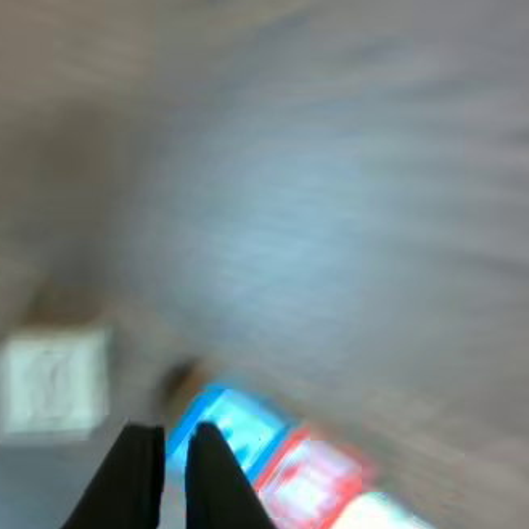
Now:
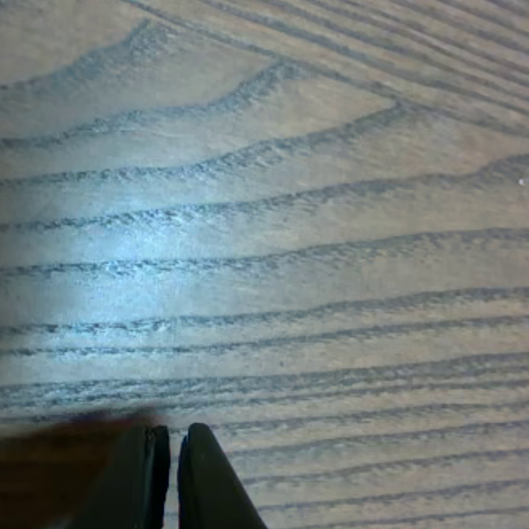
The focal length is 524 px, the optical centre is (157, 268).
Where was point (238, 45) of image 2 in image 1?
[377, 26]
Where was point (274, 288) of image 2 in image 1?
[366, 175]
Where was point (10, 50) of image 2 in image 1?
[243, 15]
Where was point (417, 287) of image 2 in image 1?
[469, 199]
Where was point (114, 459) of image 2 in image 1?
on the gripper
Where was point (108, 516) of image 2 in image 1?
on the gripper
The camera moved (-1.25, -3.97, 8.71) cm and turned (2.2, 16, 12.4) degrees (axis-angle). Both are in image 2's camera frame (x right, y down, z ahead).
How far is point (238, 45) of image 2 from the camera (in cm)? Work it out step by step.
Same point in image 1: (377, 26)
Lens distortion: small
Without the rotation = (377, 26) rotated by (-2.2, -16, -12.4) degrees = (169, 40)
Disparity in x = 169 − 238 = -69 px
Pixels from centre = 169 − 157 = 12 px
Depth = (focal length × move right − pixels from centre × move ahead) ÷ disparity = (524 × (-1.25) − 12 × 8.71) ÷ (-69) = (-655 − 104.52) ÷ (-69) = -759.52 ÷ (-69) = 11.0 cm
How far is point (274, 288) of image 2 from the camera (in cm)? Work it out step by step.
Same point in image 1: (366, 175)
Lens distortion: small
Without the rotation = (366, 175) rotated by (-2.2, -16, -12.4) degrees = (189, 176)
Disparity in y = 176 − 288 = -112 px
Pixels from centre = 176 − 268 = -92 px
Depth = (focal length × move down − pixels from centre × move ahead) ÷ disparity = (524 × (-3.97) − (-92) × 8.71) ÷ (-112) = (-2080.28 − (-801.32)) ÷ (-112) = -1278.96 ÷ (-112) = 11.4 cm
